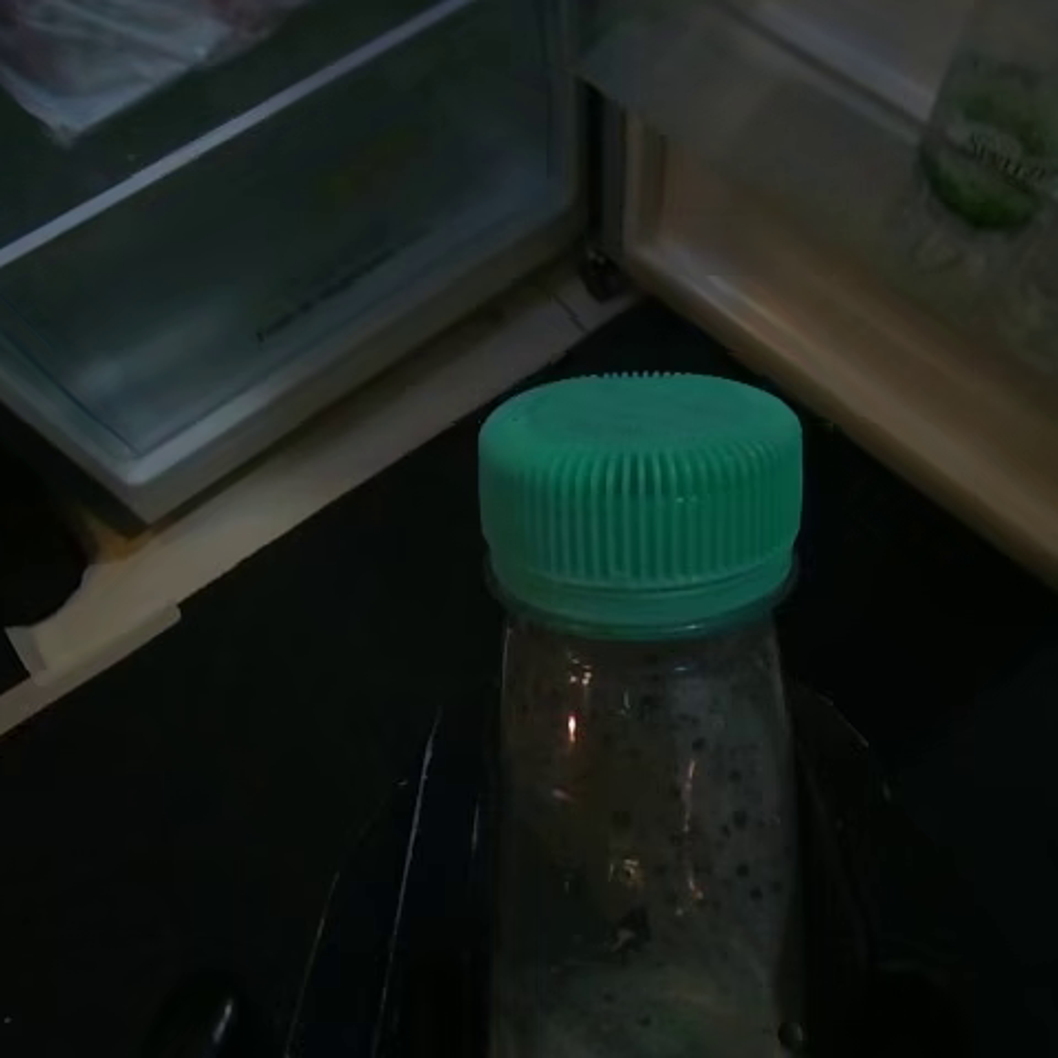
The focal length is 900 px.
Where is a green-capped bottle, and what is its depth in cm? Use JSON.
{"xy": [640, 726], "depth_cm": 7.5}
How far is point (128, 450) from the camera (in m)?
0.70
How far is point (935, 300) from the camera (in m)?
0.47
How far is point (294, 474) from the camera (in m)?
0.79
